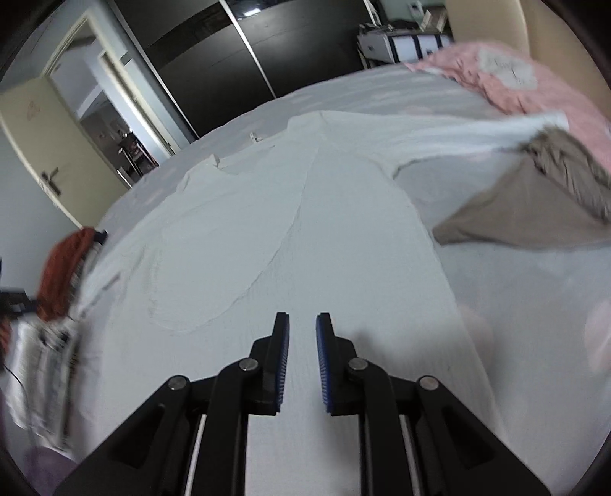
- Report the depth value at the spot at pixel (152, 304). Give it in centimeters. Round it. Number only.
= 29
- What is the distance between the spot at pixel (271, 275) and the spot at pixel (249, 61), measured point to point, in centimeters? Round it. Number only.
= 172
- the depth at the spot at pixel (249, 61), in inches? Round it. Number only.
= 47
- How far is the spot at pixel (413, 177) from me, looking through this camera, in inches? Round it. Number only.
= 10
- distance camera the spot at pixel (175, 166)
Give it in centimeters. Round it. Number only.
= 70
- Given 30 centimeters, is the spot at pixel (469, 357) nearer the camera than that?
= yes
